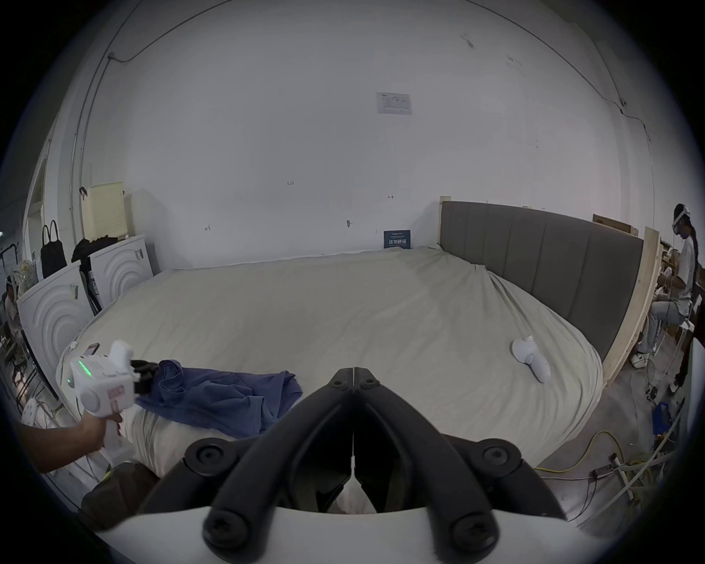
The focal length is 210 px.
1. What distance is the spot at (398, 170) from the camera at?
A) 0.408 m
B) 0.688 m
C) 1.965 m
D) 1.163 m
D
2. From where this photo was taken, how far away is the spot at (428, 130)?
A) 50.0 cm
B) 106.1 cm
B
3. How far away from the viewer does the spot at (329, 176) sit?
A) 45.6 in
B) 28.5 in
A
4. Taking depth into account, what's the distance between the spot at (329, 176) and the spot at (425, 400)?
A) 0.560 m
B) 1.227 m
B
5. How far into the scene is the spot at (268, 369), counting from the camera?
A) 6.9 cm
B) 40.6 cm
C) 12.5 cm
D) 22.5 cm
B
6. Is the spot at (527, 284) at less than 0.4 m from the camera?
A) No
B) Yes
A
